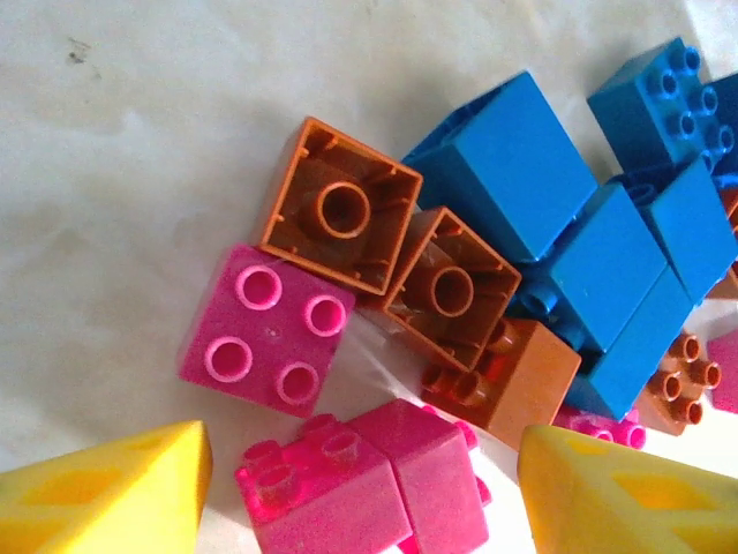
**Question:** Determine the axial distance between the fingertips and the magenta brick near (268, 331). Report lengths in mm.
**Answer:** 15 mm from the fingertips.

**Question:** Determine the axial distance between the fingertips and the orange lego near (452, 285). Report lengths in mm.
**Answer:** 40 mm from the fingertips.

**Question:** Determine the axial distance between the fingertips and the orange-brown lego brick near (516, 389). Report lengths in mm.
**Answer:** 22 mm from the fingertips.

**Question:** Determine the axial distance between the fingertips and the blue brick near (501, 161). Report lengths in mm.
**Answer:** 45 mm from the fingertips.

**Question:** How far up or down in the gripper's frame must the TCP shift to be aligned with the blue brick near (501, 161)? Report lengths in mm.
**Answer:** The gripper should go 49 mm up.

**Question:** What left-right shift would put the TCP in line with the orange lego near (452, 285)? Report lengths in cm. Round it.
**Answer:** Estimate: 2 cm right.

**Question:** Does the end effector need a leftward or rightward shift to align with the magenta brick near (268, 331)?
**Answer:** Easy: left.

